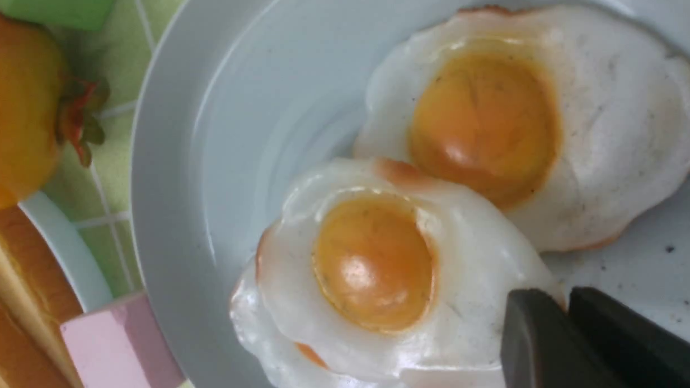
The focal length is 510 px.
distance from the surface at 347,297 to the surface at 230,220?
Answer:
0.065 metres
I need to know: is the surface at 230,220 nearer the camera than the surface at 566,209 is? (Y/N)
Answer:
N
camera to the surface at 237,52 distance pls
Answer:
0.162 metres
Say the depth of the surface at 376,16.
Answer:
0.140 metres
The surface at 12,112 — depth?
Answer:
0.159 metres
What is the depth value of the surface at 479,96?
Answer:
0.125 metres
